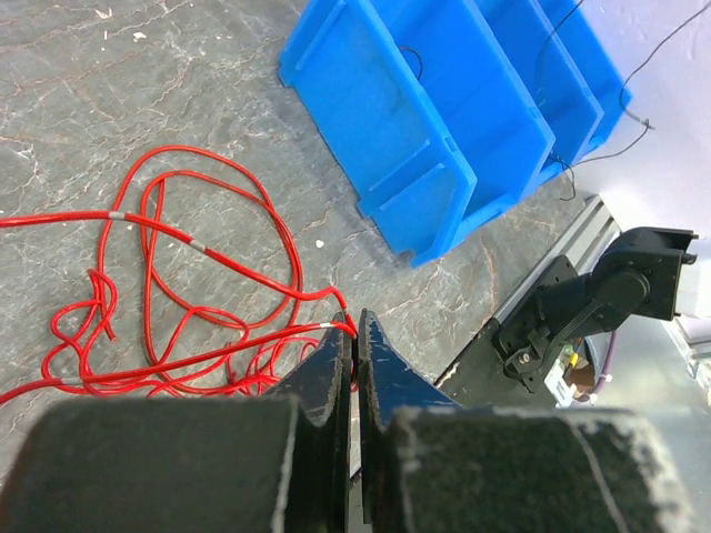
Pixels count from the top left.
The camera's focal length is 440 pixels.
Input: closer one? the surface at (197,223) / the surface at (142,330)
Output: the surface at (142,330)
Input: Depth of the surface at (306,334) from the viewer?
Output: approx. 31.5 centimetres
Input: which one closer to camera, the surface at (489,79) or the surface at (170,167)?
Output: the surface at (170,167)
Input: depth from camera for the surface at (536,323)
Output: approx. 45.9 centimetres
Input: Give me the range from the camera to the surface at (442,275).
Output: approx. 41.8 centimetres
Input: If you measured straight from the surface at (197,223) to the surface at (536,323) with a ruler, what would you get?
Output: approx. 35.0 centimetres
